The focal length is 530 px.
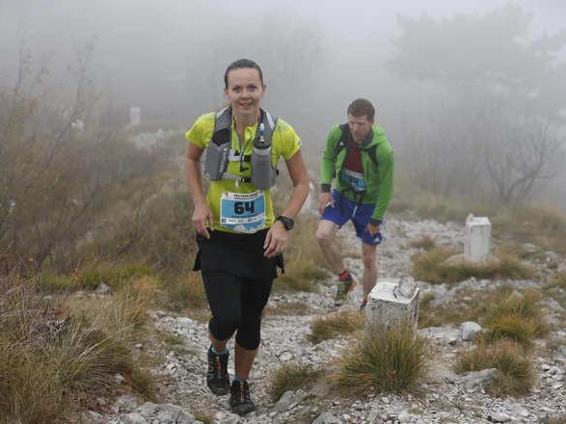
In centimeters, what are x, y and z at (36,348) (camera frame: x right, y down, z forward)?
(-143, 79, 306)

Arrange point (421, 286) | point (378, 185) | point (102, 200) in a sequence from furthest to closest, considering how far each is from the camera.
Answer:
point (102, 200) → point (421, 286) → point (378, 185)

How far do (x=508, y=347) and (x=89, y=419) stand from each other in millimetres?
3024

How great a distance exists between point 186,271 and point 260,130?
3880 millimetres

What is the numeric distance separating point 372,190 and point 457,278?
130 inches

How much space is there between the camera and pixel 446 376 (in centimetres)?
382

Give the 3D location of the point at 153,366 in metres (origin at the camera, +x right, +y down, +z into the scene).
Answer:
(-0.98, 1.17, 4.02)

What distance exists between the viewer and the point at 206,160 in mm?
3254

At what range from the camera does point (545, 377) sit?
156 inches

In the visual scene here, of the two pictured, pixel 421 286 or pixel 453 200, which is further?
pixel 453 200

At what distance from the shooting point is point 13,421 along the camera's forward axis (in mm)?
2469

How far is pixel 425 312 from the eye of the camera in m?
6.12

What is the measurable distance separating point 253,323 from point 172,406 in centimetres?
72

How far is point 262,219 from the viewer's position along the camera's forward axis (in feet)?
11.1

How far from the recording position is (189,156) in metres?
3.50

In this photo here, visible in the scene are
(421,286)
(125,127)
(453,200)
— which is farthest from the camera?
(125,127)

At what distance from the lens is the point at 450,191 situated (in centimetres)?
2353

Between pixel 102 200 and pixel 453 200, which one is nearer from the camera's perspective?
pixel 102 200

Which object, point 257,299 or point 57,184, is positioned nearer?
point 257,299

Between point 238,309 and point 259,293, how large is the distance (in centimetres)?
21

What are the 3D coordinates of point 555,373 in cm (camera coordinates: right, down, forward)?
(206, 122, 403)

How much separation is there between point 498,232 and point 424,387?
1060 cm

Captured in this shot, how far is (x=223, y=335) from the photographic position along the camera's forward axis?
3.46 m
